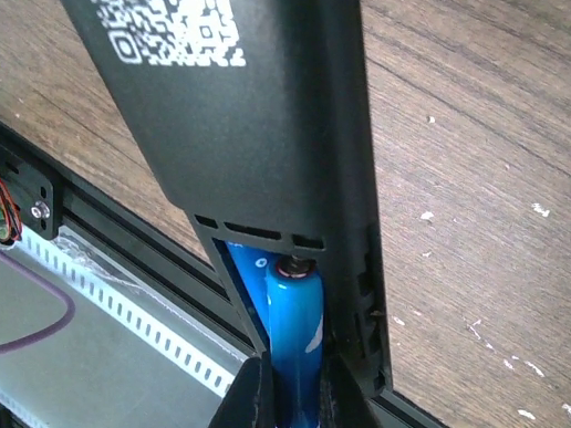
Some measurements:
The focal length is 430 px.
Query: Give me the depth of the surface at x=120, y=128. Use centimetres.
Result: 30cm
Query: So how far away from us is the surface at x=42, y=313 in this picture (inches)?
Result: 18in
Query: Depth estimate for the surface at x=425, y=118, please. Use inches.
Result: 8in
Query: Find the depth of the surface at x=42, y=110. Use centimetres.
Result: 33cm
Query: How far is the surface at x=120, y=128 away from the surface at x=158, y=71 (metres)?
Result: 0.26m
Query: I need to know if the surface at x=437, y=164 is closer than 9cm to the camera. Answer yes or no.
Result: no
